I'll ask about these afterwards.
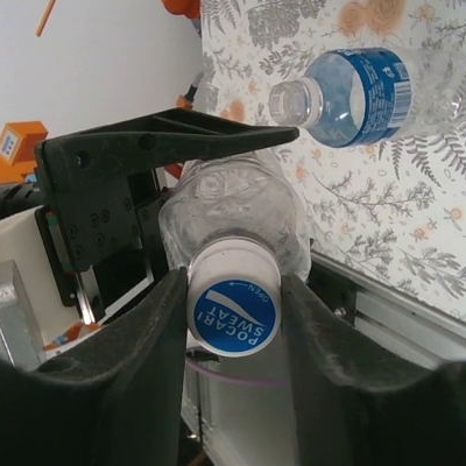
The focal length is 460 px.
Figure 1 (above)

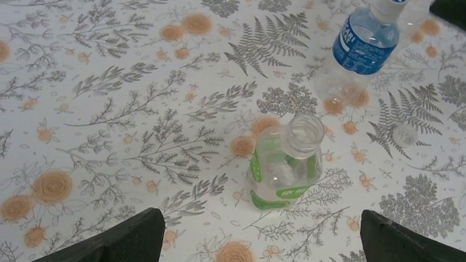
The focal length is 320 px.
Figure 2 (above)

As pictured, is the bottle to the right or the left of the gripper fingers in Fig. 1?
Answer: right
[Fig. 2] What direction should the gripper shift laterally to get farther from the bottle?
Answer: left
